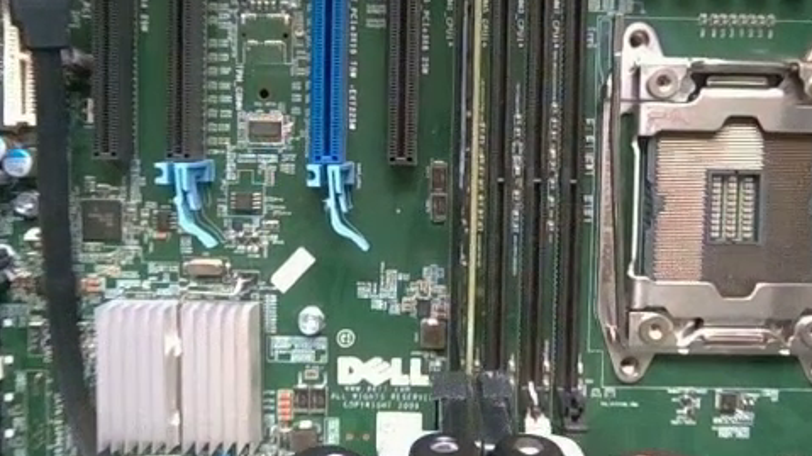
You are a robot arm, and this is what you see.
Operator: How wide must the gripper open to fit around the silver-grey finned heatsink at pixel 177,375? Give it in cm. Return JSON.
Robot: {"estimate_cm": 4.5}
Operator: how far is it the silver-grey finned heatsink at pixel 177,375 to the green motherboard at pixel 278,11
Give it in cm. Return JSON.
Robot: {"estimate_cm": 10.8}
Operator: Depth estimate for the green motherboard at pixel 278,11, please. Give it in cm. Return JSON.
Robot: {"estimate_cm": 19.2}
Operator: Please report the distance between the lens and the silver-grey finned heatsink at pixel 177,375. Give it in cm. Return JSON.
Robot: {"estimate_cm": 18.8}
